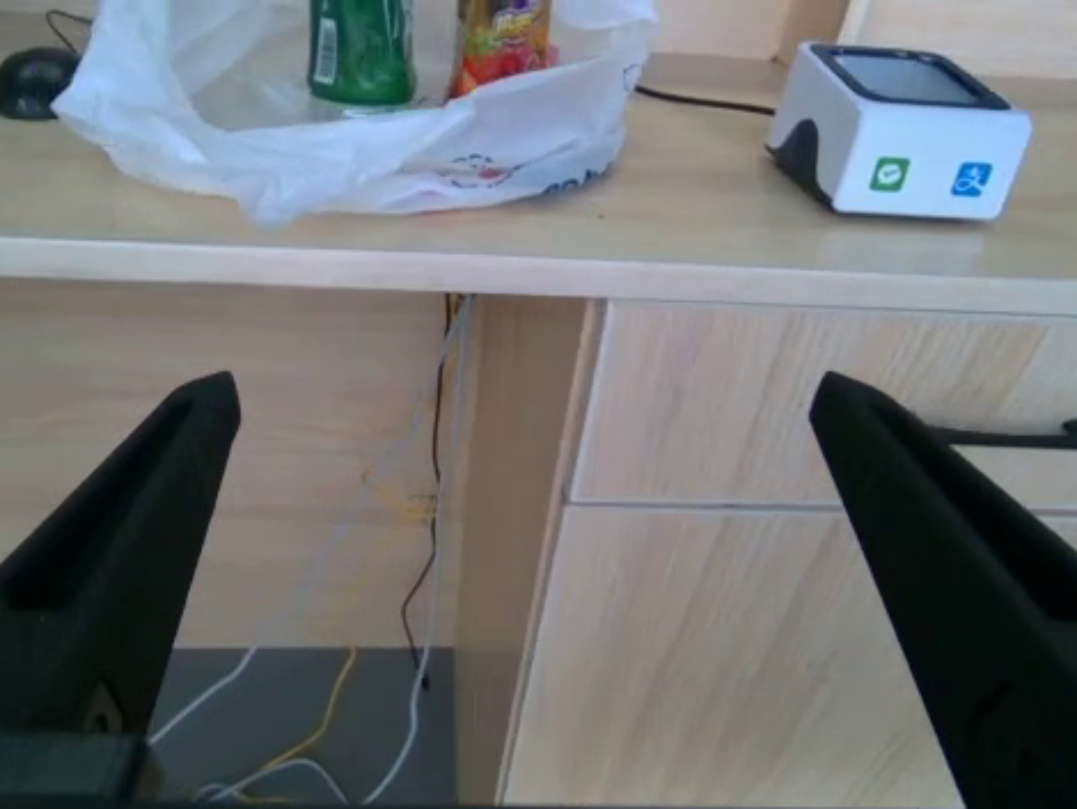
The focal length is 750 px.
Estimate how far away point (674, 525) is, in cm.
46.3
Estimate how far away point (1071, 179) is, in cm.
47.2
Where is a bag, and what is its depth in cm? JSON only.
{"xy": [317, 150], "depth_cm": 29.7}
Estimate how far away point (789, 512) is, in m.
0.46
